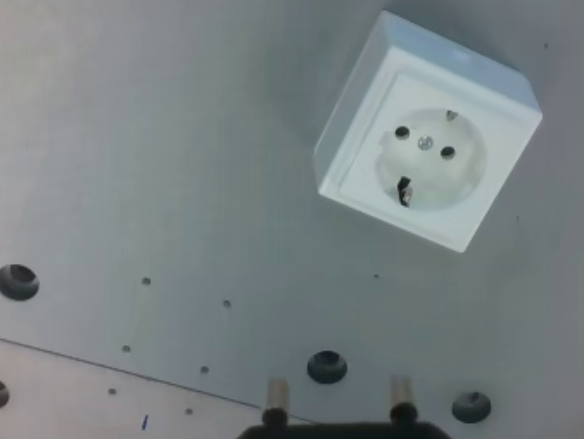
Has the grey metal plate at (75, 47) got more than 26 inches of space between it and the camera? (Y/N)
N
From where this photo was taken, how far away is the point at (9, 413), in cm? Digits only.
48.9
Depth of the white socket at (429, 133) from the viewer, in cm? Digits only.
38.5
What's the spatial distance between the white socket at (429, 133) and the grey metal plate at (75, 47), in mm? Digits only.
141
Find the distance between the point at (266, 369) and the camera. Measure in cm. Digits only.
47.2
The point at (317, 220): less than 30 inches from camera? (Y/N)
Y
